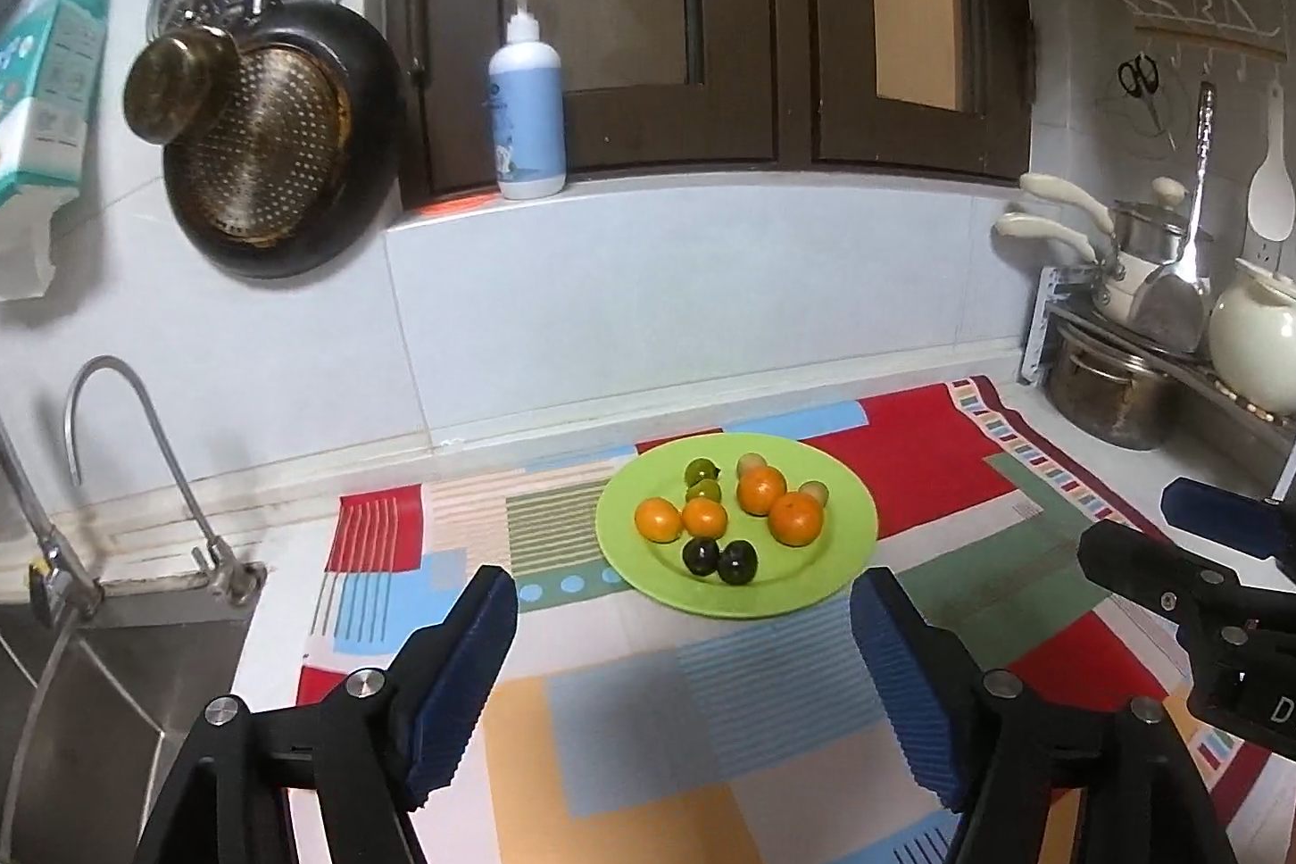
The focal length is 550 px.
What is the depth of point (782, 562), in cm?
38.9
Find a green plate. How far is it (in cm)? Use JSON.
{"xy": [796, 576], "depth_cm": 37.1}
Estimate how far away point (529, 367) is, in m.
0.465
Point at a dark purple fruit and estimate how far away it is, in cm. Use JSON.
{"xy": [736, 560], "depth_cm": 36.1}
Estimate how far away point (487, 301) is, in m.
0.425
